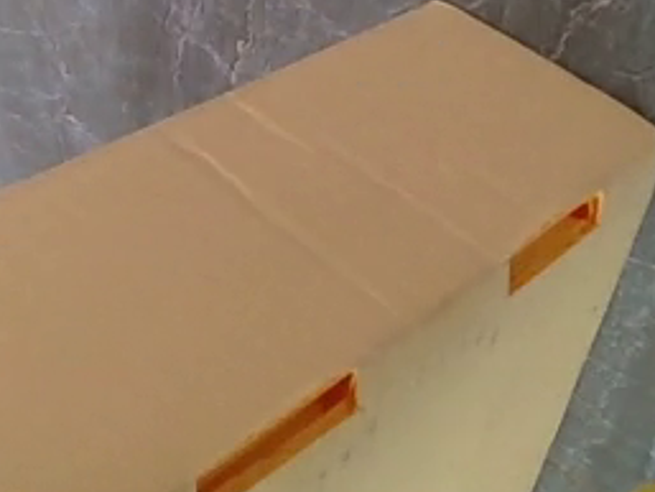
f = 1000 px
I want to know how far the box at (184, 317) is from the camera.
Roughly 0.094 m from the viewpoint.
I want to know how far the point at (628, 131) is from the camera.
Roughly 0.131 m from the viewpoint.
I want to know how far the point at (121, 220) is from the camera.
Roughly 0.102 m from the viewpoint.
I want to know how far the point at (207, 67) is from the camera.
Roughly 0.195 m from the viewpoint.
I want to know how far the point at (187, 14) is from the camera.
Roughly 0.193 m from the viewpoint.
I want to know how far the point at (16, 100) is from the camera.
Roughly 0.256 m from the viewpoint.
